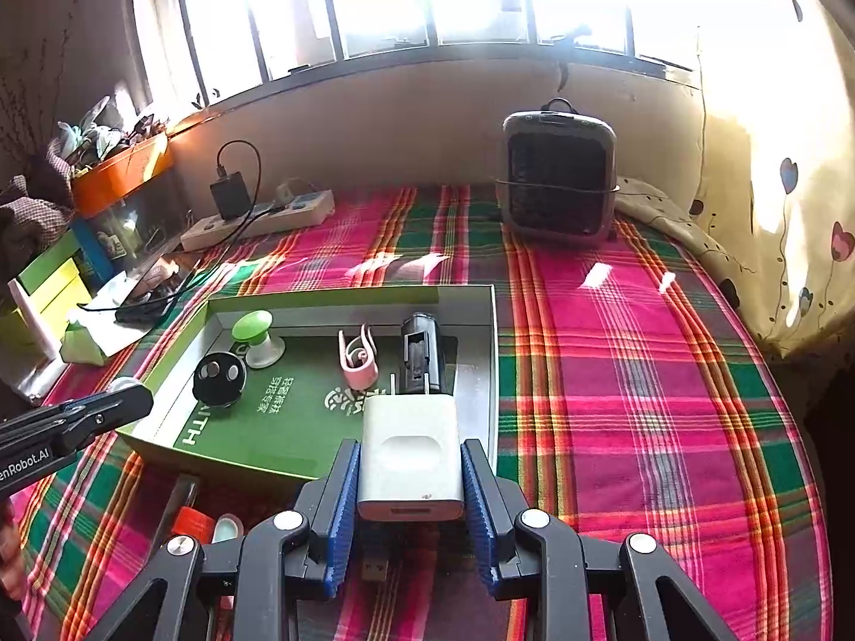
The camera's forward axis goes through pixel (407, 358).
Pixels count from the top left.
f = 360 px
What is the position of the white charger in millimeters, measured from the camera along the axes x right, y down, z forward? -> (1, 30, 112)
